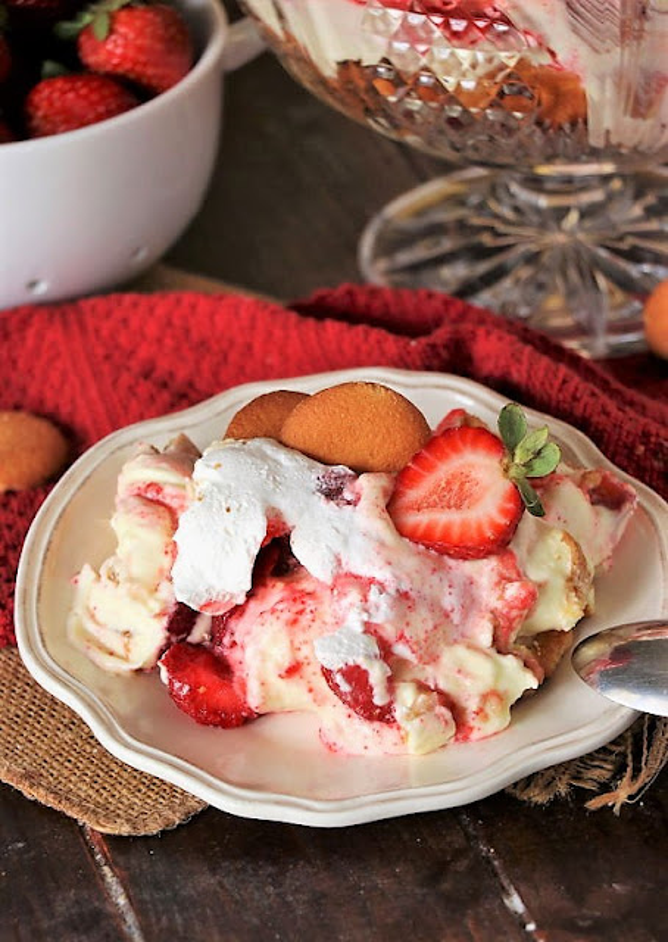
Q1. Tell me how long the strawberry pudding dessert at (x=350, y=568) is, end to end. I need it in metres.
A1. 0.140

